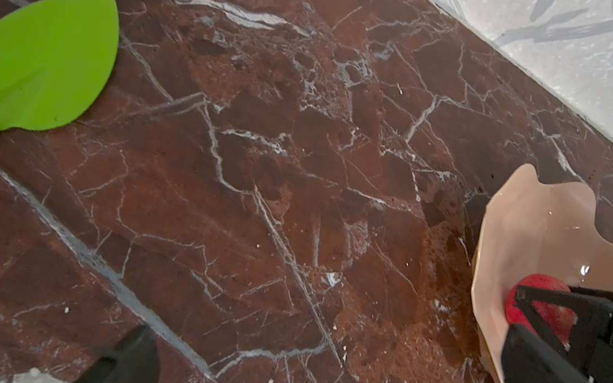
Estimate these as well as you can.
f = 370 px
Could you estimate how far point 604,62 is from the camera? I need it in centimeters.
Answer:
49.7 centimeters, roughly.
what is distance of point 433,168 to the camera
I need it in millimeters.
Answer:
Looks like 383 millimeters.
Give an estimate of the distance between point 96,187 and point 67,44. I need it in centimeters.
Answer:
I'd say 9.2 centimeters.
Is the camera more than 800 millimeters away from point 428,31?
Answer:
no
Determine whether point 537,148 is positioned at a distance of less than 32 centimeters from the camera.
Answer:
no
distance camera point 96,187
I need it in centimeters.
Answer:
Estimated at 25.0 centimeters.
